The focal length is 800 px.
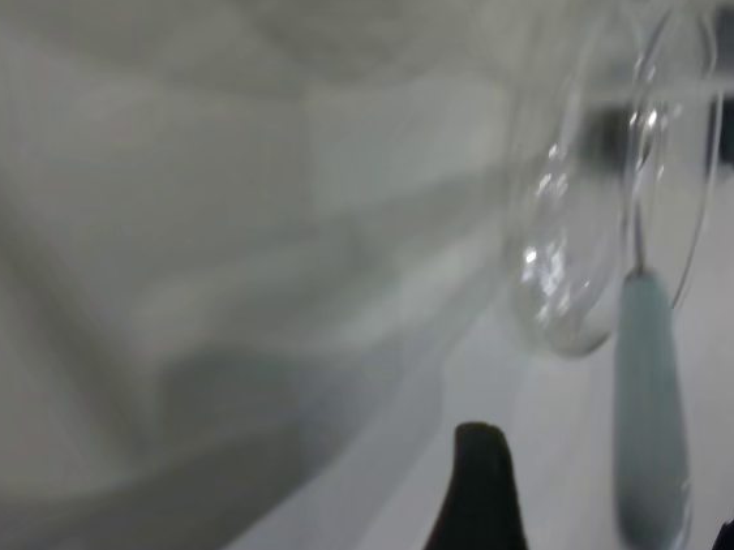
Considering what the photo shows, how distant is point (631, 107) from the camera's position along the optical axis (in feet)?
0.784

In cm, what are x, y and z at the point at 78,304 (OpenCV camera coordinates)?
(-3.3, 0.3, 9.3)

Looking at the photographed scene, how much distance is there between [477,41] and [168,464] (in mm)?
102

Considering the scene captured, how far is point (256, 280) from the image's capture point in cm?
11.6

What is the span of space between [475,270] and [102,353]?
0.094 metres

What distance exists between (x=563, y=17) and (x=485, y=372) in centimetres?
8.6

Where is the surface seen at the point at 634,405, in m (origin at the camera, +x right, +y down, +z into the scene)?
(0.097, 0.048, 0.287)

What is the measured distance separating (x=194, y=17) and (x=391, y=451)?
0.288 ft

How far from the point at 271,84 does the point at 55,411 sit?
0.173 feet

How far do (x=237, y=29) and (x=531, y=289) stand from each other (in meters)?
0.113

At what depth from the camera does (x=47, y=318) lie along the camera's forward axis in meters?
0.090

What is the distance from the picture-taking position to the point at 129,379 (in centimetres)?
10.0

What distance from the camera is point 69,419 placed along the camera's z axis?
94mm

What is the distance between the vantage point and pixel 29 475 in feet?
0.296

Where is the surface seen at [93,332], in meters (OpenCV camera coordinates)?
(-0.032, 0.007, 0.095)

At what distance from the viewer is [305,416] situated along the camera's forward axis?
13.0cm

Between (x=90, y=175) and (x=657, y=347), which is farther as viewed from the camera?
(x=657, y=347)

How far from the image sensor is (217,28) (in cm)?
10.5

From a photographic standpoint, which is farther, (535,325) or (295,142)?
(535,325)

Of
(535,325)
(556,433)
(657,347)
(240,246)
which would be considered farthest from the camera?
(657,347)

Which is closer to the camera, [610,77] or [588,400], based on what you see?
[610,77]

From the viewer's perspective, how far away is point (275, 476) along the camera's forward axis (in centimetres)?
12.5

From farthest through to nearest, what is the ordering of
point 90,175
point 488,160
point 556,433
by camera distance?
point 556,433
point 488,160
point 90,175
